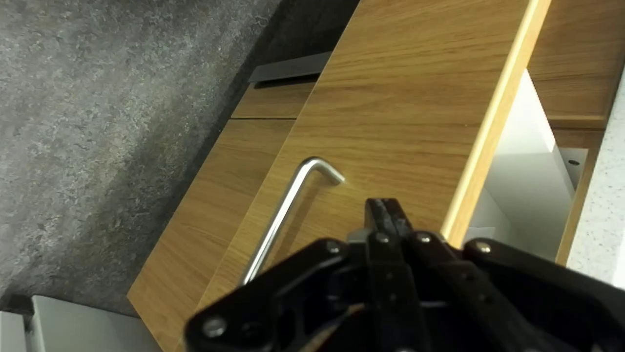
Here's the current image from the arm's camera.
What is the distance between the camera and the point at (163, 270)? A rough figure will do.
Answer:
719mm.
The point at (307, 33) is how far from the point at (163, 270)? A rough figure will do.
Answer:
566mm.
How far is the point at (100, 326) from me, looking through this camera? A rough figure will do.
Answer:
736mm.
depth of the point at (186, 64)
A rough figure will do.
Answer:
889mm.
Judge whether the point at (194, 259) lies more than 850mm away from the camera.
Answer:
No.
